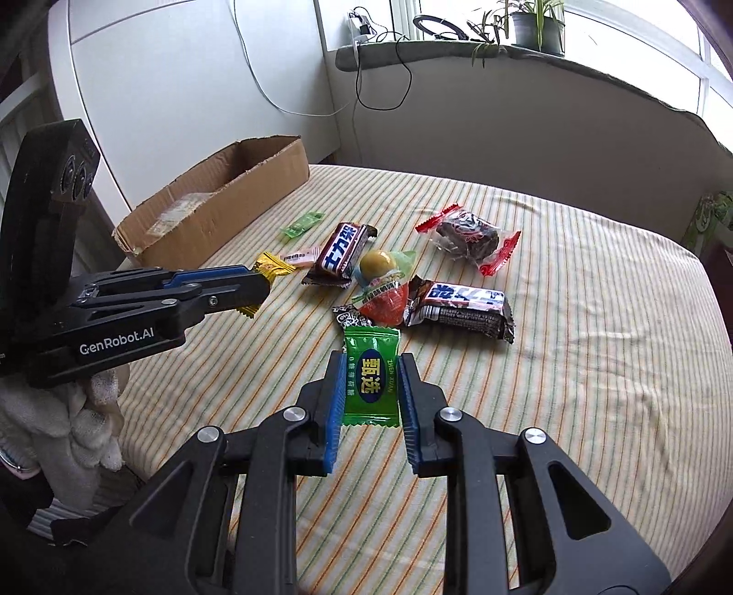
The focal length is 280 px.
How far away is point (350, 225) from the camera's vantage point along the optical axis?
247 mm

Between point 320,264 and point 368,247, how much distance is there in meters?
0.055

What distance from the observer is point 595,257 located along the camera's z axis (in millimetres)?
212

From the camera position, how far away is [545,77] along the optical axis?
39.4 centimetres

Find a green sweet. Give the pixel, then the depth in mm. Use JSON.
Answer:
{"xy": [371, 378], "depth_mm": 113}

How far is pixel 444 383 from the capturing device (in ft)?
0.529

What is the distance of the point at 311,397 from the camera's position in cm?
8.7

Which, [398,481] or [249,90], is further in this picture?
[249,90]

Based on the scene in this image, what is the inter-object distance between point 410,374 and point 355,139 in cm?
79.4

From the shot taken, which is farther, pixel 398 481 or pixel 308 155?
pixel 308 155

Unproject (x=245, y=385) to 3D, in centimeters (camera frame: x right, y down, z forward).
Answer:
(-8.4, 6.6, 17.3)

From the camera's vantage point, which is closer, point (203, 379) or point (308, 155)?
point (203, 379)

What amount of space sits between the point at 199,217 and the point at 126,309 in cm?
19.4

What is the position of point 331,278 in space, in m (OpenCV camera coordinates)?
(-0.028, -0.008, 0.220)

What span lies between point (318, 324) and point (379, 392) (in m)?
0.103

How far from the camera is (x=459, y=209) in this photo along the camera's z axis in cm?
25.2

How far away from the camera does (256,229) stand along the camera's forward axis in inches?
11.96

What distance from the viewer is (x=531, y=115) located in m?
0.478
